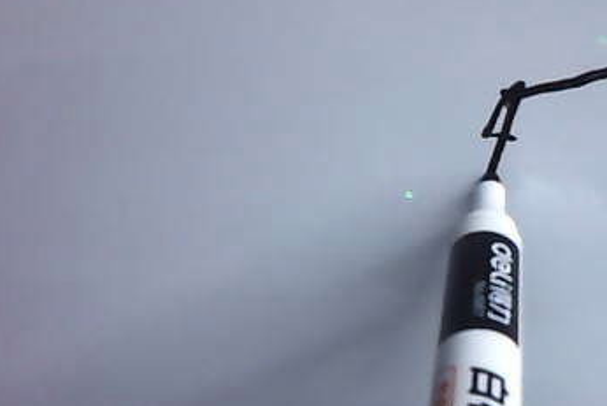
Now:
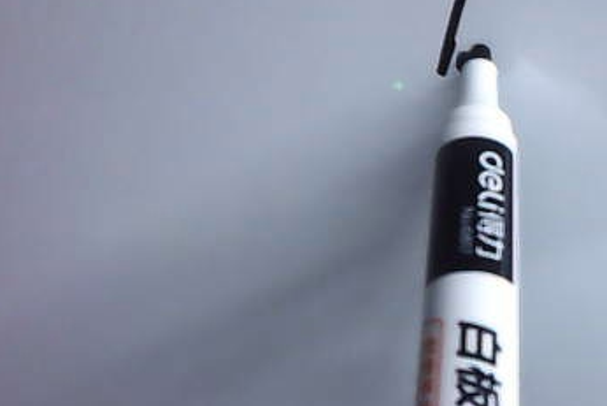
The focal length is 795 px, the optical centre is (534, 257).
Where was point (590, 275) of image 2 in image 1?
out of view
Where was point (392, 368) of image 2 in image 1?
out of view
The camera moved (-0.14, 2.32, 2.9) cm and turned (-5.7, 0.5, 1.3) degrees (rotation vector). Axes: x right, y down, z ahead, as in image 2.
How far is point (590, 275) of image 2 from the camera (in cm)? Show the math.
In image 1: out of view, so can't triangulate
Depth by eye ≈ 17.2 cm
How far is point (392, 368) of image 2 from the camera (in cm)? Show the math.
In image 1: out of view, so can't triangulate
Depth by eye ≈ 19.9 cm
